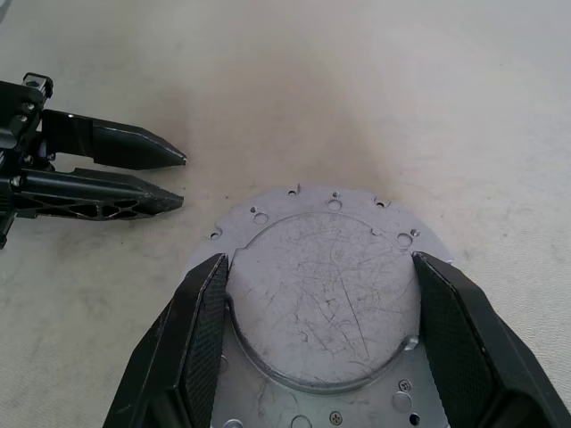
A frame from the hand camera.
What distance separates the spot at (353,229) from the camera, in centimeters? 11.3cm.
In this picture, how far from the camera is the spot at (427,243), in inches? 4.4in.
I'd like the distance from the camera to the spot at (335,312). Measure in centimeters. 9.6cm.
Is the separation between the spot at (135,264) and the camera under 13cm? No.
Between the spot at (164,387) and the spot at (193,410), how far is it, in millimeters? 10mm.
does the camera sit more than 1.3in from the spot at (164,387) Yes.
